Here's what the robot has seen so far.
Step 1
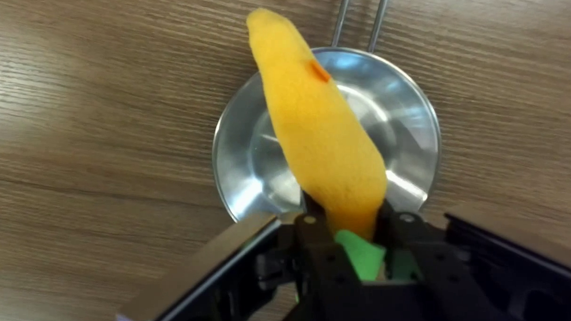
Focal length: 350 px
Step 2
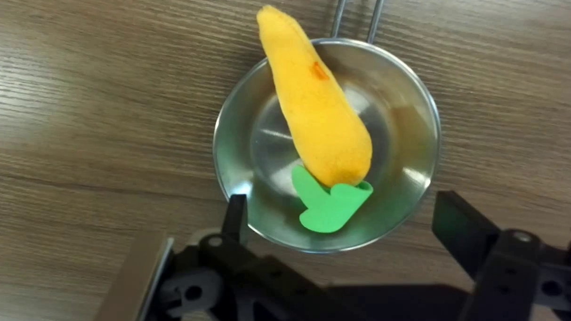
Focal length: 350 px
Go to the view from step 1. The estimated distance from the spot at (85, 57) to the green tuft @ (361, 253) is 9 inches.
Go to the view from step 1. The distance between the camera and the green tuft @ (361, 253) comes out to 4 inches.
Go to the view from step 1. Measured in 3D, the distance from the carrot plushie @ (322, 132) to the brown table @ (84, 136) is 7 inches.
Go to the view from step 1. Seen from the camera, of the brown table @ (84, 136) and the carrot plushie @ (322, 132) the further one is the brown table.
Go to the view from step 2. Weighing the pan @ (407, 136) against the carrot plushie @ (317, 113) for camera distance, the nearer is the carrot plushie.
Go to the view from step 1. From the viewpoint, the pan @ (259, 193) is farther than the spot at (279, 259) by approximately 5 inches.
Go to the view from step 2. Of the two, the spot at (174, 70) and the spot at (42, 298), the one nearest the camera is the spot at (174, 70).
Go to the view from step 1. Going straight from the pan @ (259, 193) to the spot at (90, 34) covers 6 inches.
